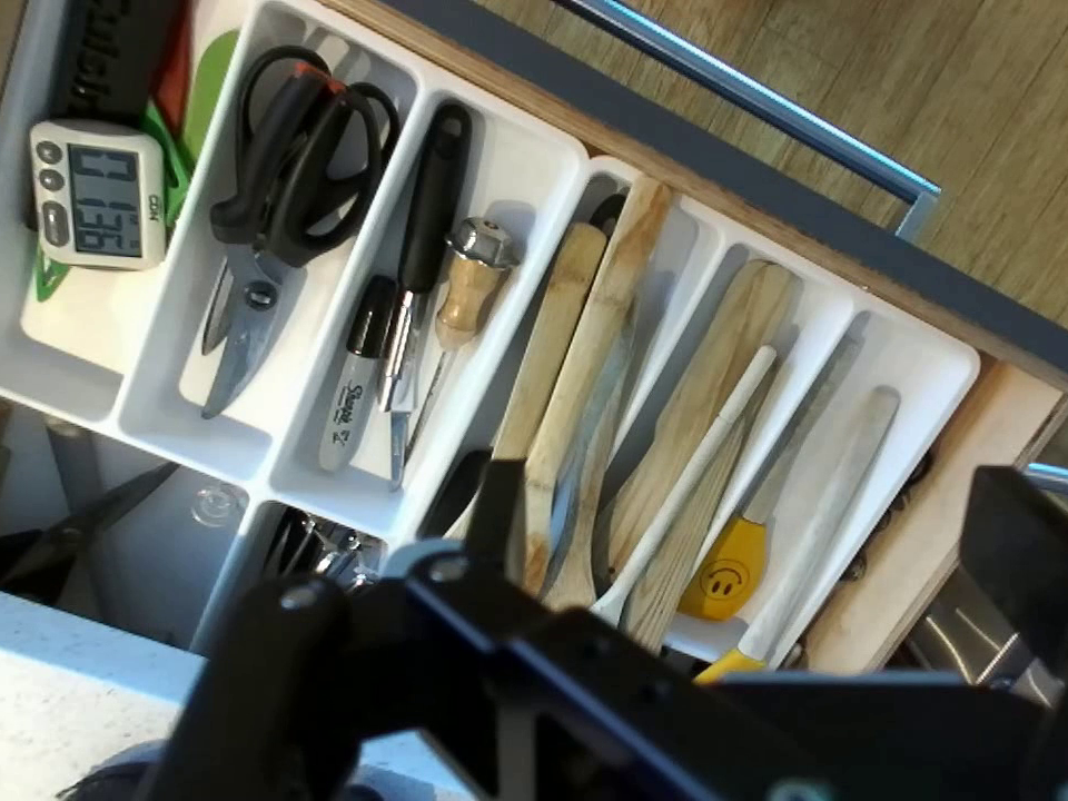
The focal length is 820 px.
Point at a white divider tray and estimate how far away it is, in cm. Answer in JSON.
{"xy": [96, 356], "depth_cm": 51.7}
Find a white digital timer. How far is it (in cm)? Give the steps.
Pixel: (99, 194)
Endpoints: (96, 122), (99, 269)
Size in the image = sqrt((99 - 96)^2 + (269 - 122)^2) = 147 px
True size: about 8.3 cm
Depth = focal length * true size / size in the image = 820 * 8.3 / 147 = 46.3 cm
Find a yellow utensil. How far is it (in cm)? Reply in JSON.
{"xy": [724, 573], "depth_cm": 60.2}
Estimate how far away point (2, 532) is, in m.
0.54
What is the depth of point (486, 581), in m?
0.11
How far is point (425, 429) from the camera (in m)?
0.55
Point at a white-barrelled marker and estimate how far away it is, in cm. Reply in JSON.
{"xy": [352, 384], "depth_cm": 52.4}
